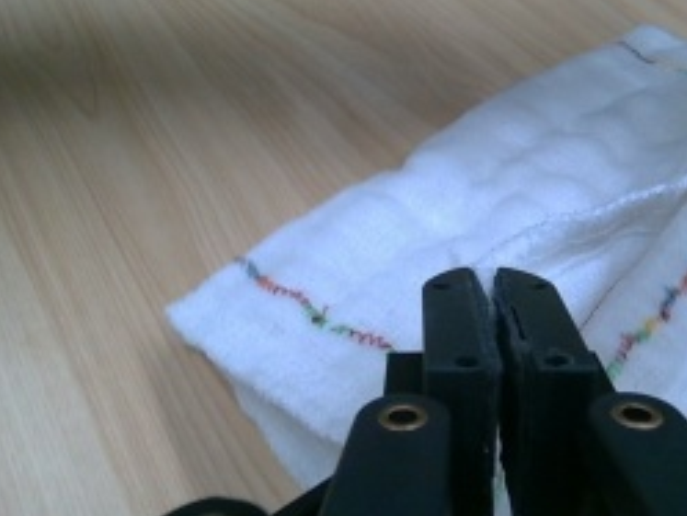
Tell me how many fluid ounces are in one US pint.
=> There are 16 US fluid ounces in one US pint.
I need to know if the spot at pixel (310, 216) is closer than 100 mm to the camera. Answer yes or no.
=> No
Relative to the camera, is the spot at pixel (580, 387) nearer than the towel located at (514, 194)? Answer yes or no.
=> Yes
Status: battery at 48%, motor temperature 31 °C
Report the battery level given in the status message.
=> 48%
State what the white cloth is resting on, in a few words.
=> On a wood-grain surface
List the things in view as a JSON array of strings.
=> ["white cloth with multicolored stitching", "black gripper", "wood-grain surface"]
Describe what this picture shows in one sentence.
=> A black robotic gripper is positioned over a white cloth with colorful stitching that lies on a wood-grain surface.
